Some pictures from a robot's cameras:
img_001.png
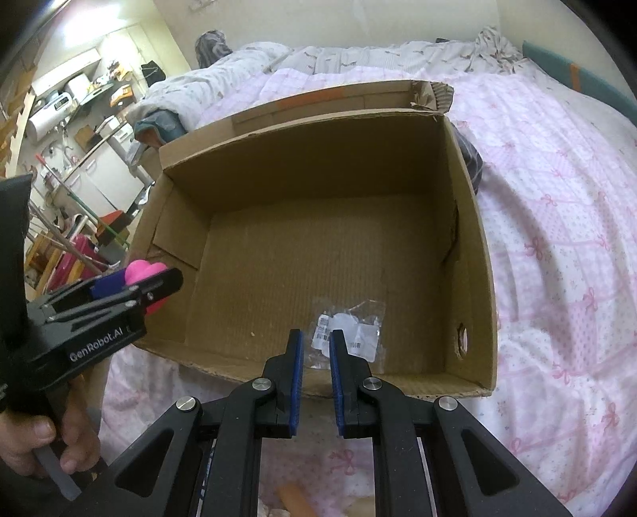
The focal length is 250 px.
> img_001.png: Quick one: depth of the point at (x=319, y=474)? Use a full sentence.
Relative to the camera, the point at (x=319, y=474) sits at a depth of 140 millimetres.
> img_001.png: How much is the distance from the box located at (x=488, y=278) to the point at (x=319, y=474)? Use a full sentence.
The distance of the box located at (x=488, y=278) from the point at (x=319, y=474) is about 174 millimetres.
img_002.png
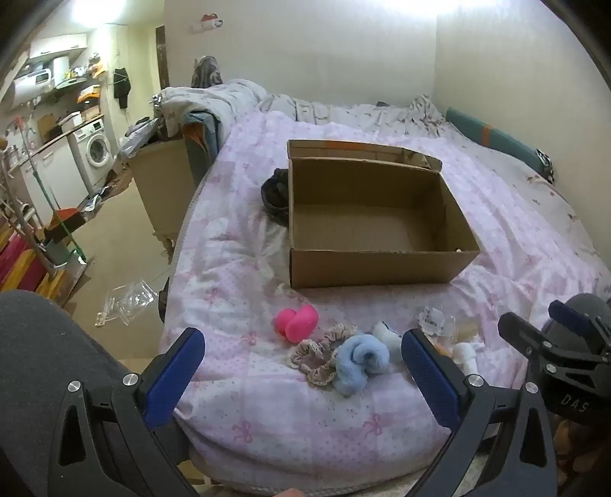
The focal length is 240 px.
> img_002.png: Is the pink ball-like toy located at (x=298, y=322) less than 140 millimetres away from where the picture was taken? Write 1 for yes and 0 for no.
0
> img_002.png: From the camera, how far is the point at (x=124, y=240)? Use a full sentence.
The camera is separated from the point at (x=124, y=240) by 1180 millimetres.
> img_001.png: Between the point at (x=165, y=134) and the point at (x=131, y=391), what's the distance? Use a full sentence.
From the point at (x=165, y=134) to the point at (x=131, y=391) it is 510 millimetres.
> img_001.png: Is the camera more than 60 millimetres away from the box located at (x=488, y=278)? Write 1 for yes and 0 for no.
1
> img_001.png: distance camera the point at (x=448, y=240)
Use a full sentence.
The point at (x=448, y=240) has a depth from the camera of 169 millimetres.
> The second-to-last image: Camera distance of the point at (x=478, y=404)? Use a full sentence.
The distance from the camera to the point at (x=478, y=404) is 127 millimetres.
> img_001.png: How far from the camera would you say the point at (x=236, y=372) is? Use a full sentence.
The scene depth at the point at (x=236, y=372) is 132 millimetres.
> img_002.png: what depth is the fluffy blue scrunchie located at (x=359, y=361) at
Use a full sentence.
The camera is separated from the fluffy blue scrunchie located at (x=359, y=361) by 200 millimetres.
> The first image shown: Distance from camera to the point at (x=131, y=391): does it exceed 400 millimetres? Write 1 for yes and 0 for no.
0
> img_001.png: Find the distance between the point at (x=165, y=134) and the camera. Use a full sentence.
Looking through the camera, the point at (x=165, y=134) is about 403 millimetres away.
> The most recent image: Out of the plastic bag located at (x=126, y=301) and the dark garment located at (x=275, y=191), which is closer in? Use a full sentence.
Of the plastic bag located at (x=126, y=301) and the dark garment located at (x=275, y=191), the lower depth value goes to the dark garment.
